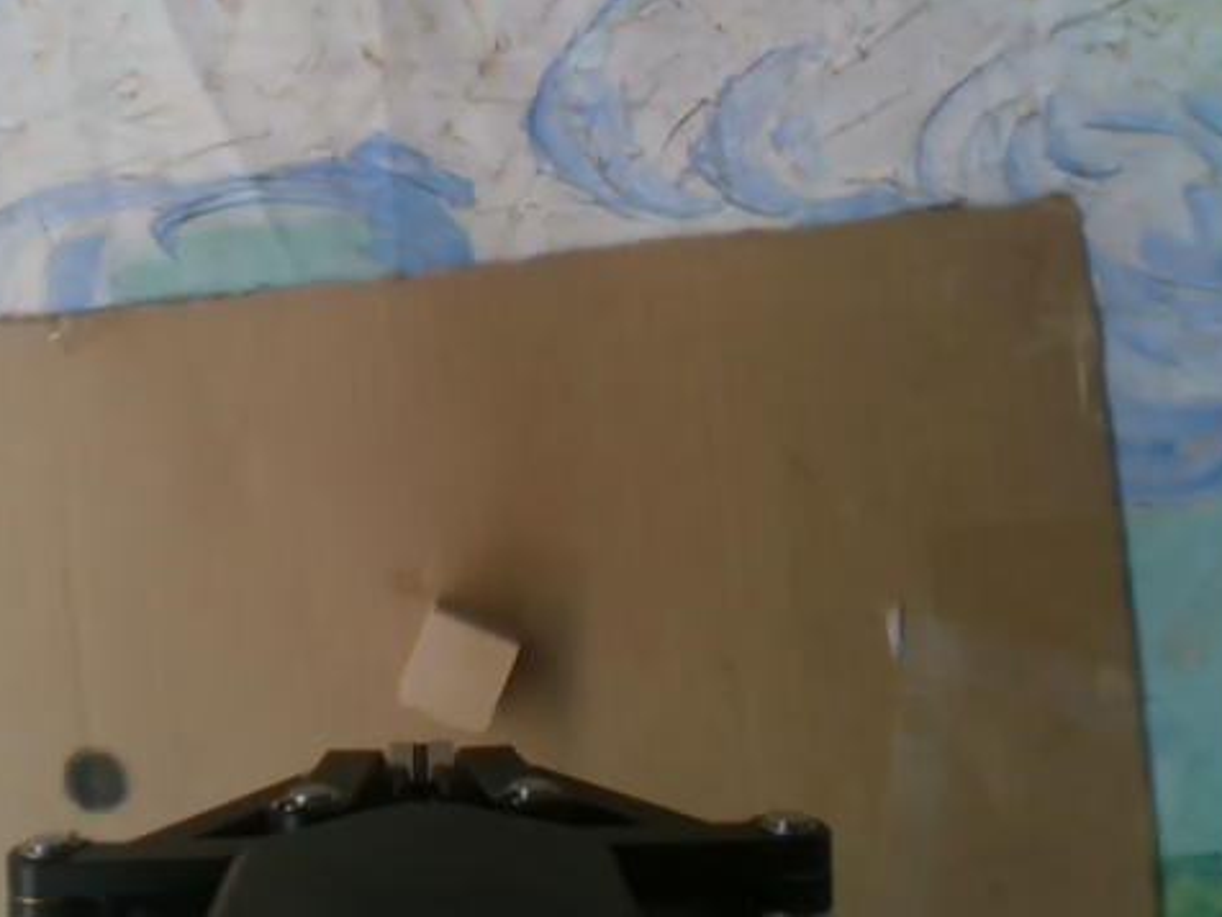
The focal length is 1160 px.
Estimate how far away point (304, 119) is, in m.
0.398
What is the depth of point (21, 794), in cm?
39.2
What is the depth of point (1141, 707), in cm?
39.1
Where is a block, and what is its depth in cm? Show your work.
Location: (460, 663)
Edges: (436, 720), (477, 628)
Apparent size = √((477 - 436)² + (720 - 628)²) = 101 px
Physical size ≈ 3.2 cm
Distance from the camera = focal length · physical size / apparent size = 1160 · 3.2 / 101 = 36.8 cm
